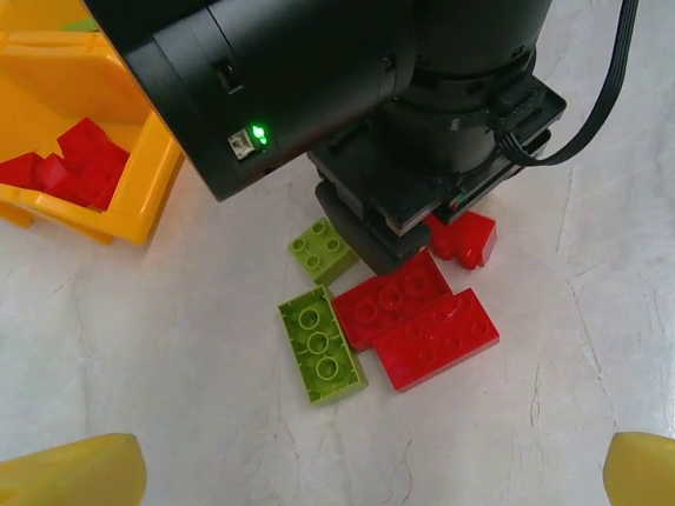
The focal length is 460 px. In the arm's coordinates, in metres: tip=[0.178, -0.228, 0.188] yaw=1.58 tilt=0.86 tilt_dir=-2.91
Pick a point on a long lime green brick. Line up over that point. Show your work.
Long lime green brick: at (328, 364)
Going straight down, the gripper lands at: (454, 461)
Offset right in the picture ≈ -0.066 m
Offset up in the picture ≈ 0.054 m
Picture right, in the arm's axes = (cos(yaw), sin(yaw)) = (cos(1.58), sin(1.58)) = (-0.009, 1.000)
Picture up, in the arm's axes = (-sin(yaw), cos(yaw)) = (-1.000, -0.009)
Move = offset right × picture right + offset up × picture up = -0.066 × (-0.009, 1.000) + 0.054 × (-1.000, -0.009) = (-0.053, -0.066) m
Goal = tip + move = (0.178, -0.228) + (-0.053, -0.066) = (0.125, -0.294) m
Length of the move = √((-0.053)² + (-0.066)²) = 0.085 m
Lined up before moving (within 0.02 m)? 0.085 ≥ 0.02, so no
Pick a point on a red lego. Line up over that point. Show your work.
Red lego: at (454, 330)
Going straight down, the gripper lands at: (454, 461)
Offset right in the picture ≈ 0.008 m
Offset up in the picture ≈ 0.068 m
Picture right, in the arm's axes = (cos(yaw), sin(yaw)) = (cos(1.58), sin(1.58)) = (-0.009, 1.000)
Picture up, in the arm's axes = (-sin(yaw), cos(yaw)) = (-1.000, -0.009)
Move = offset right × picture right + offset up × picture up = 0.008 × (-0.009, 1.000) + 0.068 × (-1.000, -0.009) = (-0.068, 0.007) m
Goal = tip + move = (0.178, -0.228) + (-0.068, 0.007) = (0.110, -0.221) m
Length of the move = √((-0.068)² + 0.007²) = 0.068 m
Lined up before moving (within 0.02 m)? 0.068 ≥ 0.02, so no
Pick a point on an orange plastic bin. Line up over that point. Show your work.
Orange plastic bin: at (61, 77)
Going straight down, the gripper lands at: (454, 461)
Offset right in the picture ≈ -0.266 m
Offset up in the picture ≈ 0.275 m
Picture right, in the arm's axes = (cos(yaw), sin(yaw)) = (cos(1.58), sin(1.58)) = (-0.009, 1.000)
Picture up, in the arm's axes = (-sin(yaw), cos(yaw)) = (-1.000, -0.009)
Move = offset right × picture right + offset up × picture up = -0.266 × (-0.009, 1.000) + 0.275 × (-1.000, -0.009) = (-0.273, -0.268) m
Goal = tip + move = (0.178, -0.228) + (-0.273, -0.268) = (-0.095, -0.496) m
Length of the move = √((-0.273)² + (-0.268)²) = 0.383 m
Lined up before moving (within 0.02 m)? 0.383 ≥ 0.02, so no
